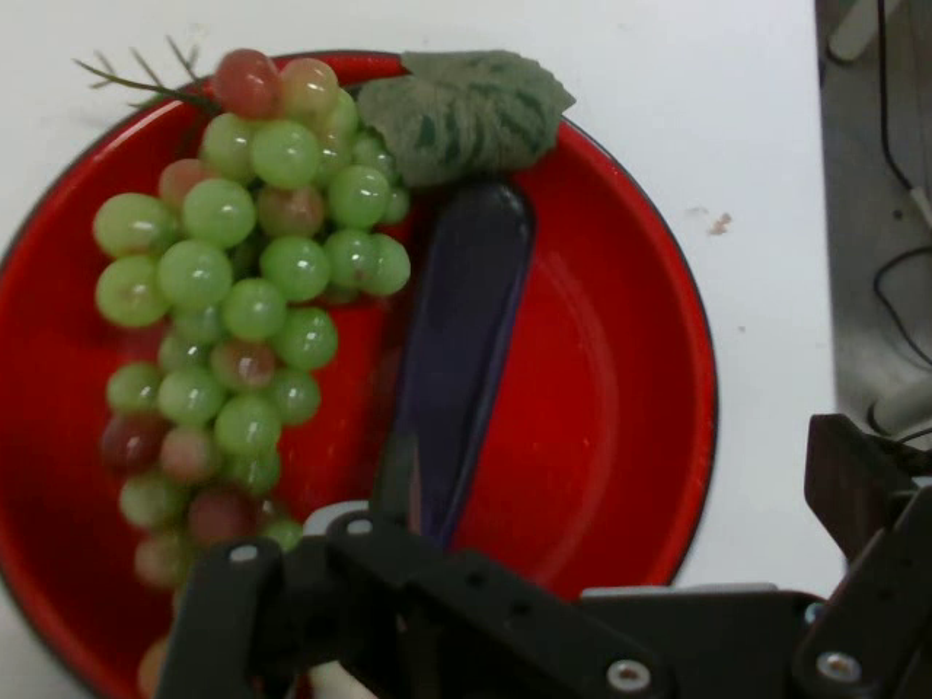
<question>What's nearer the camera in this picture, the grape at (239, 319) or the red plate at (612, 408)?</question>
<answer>The grape.</answer>
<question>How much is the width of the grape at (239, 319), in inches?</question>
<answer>Around 0.7 inches.</answer>
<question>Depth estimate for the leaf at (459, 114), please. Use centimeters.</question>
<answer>Around 30.6 centimeters.</answer>
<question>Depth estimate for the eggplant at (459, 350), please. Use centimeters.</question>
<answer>Around 29.5 centimeters.</answer>
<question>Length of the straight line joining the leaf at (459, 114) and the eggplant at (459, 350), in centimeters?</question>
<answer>Around 8.3 centimeters.</answer>
